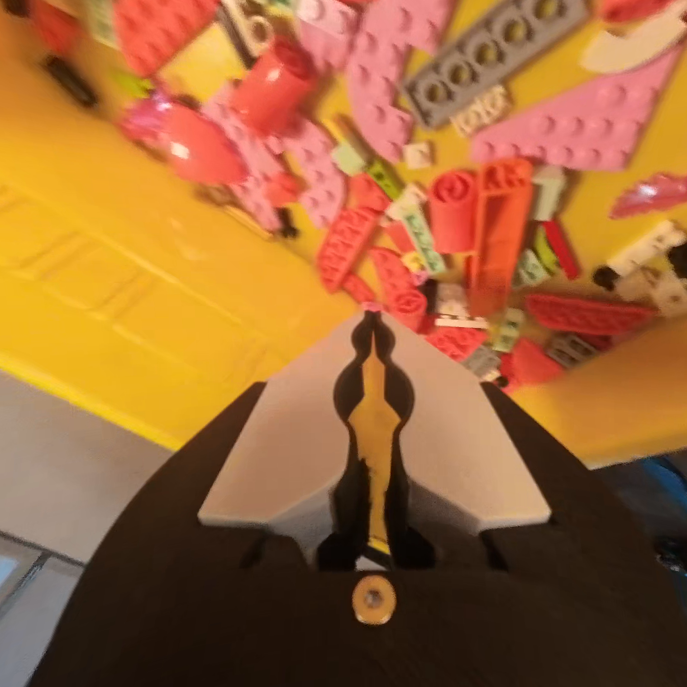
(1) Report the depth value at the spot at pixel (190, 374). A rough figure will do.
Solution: 0.14m.
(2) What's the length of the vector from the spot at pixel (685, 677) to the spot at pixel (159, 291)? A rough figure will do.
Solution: 0.16m.
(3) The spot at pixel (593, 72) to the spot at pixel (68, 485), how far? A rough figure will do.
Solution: 2.64m.
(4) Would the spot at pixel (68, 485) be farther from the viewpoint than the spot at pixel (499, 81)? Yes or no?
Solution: Yes.
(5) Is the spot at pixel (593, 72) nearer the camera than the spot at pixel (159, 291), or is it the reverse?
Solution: The spot at pixel (593, 72).
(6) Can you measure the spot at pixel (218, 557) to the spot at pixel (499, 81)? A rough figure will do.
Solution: 0.14m.
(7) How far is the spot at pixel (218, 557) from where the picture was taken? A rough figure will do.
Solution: 0.06m.
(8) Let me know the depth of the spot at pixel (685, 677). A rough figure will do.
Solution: 0.04m.
